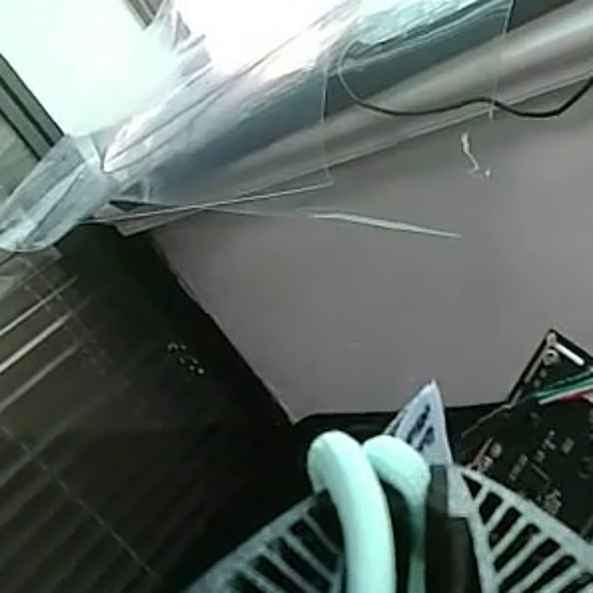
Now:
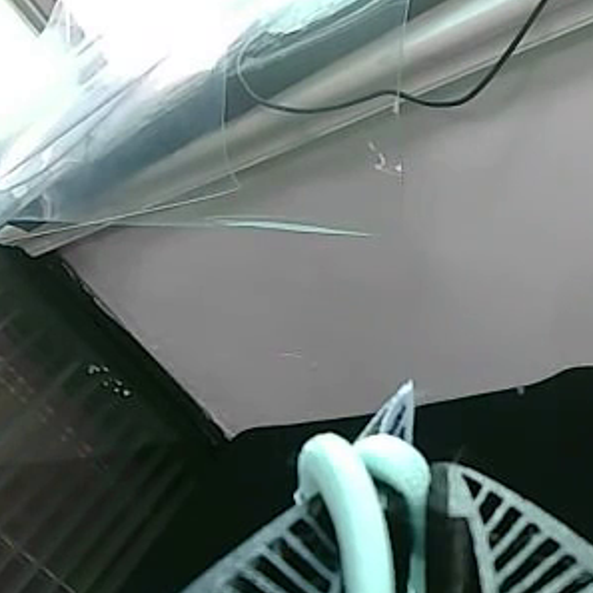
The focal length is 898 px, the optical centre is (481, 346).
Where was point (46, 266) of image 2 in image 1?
[136, 245]
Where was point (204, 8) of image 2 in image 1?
[308, 10]
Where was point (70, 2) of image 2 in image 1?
[178, 1]
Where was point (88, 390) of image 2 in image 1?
[165, 366]
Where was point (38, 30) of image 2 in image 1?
[145, 24]
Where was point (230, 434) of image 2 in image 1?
[294, 418]
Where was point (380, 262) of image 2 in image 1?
[455, 262]
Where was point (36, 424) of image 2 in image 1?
[116, 395]
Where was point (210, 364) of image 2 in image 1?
[281, 350]
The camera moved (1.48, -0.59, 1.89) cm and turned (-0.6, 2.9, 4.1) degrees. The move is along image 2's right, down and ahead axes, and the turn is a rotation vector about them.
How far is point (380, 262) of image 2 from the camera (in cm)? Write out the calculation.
Same point in image 1: (455, 262)
Lens distortion: small
Without the rotation = (455, 262) rotated by (0.6, -2.9, -4.1) degrees = (403, 256)
Parallax in x = 403 − 380 = 23 px
Pixels from centre = 403 − 481 = -78 px
Depth = (focal length × move right − pixels from centre × move ahead) ÷ parallax = (898 × 1.48 − (-78) × 1.89) ÷ 23 = (1329.04 − (-147.42)) ÷ 23 = 1476.46 ÷ 23 = 64.2 cm
